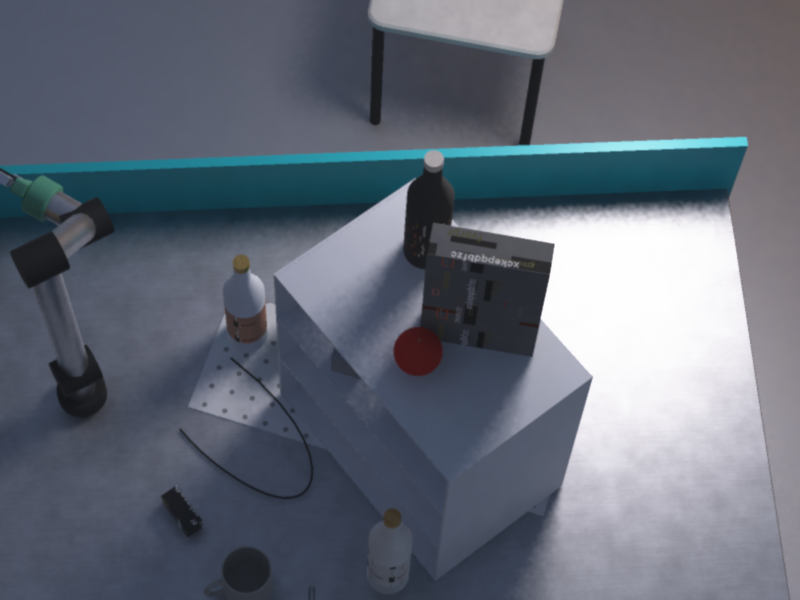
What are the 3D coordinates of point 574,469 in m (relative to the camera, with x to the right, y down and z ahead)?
(0.324, 0.315, 3.737)

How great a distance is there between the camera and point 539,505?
3.701 m

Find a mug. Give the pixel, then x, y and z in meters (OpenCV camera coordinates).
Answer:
(244, 575), at (-0.280, 0.496, 3.623)

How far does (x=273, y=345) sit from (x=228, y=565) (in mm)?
459

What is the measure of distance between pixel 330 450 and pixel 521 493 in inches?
15.34

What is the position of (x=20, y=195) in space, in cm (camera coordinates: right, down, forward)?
(-66.1, -18.2, 350.5)

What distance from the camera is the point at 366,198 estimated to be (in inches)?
155.72

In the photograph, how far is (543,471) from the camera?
3542 mm

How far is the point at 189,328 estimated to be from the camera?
3840 mm

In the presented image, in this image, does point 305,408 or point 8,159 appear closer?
point 305,408

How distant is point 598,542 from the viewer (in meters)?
3.676

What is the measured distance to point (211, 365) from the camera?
380.5 cm

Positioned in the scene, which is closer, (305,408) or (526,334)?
(526,334)

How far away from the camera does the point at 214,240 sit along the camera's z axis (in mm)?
3925

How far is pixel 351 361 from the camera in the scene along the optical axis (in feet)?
10.739

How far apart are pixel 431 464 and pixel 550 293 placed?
643 millimetres

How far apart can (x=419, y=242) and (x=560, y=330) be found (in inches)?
26.38
